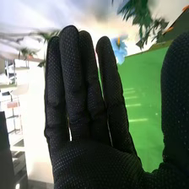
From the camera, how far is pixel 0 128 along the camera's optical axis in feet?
2.325

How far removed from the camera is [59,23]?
0.128m

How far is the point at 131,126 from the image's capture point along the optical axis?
1299mm

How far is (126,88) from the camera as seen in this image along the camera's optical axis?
4.266 ft

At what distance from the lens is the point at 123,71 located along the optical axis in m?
1.298

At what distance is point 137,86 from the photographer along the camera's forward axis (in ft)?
4.154

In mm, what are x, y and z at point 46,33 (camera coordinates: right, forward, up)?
(-73, 140, 50)

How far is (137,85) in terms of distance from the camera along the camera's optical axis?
49.74 inches

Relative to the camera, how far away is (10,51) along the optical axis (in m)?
0.167

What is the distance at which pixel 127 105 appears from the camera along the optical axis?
130.7 cm

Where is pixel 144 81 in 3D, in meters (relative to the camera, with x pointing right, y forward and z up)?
(0.641, 1.236, 0.091)
